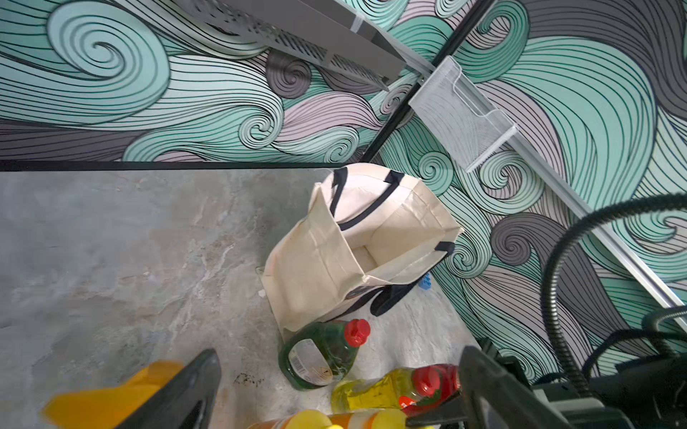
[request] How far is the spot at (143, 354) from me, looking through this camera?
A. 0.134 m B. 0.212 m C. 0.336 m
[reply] C
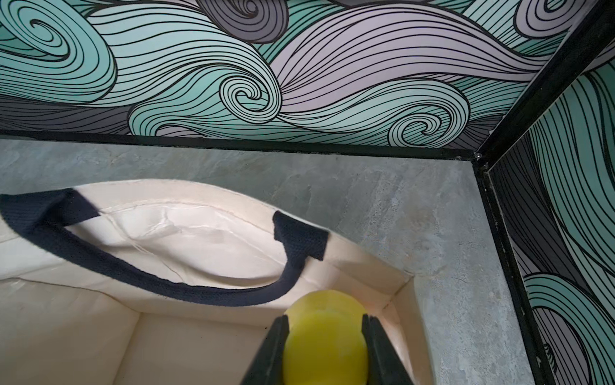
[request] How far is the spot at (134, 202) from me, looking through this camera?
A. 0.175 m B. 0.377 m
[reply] A
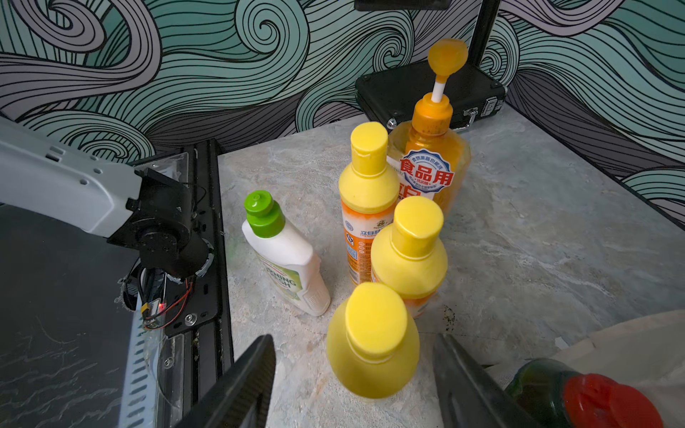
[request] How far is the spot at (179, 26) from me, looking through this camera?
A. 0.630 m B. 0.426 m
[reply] B
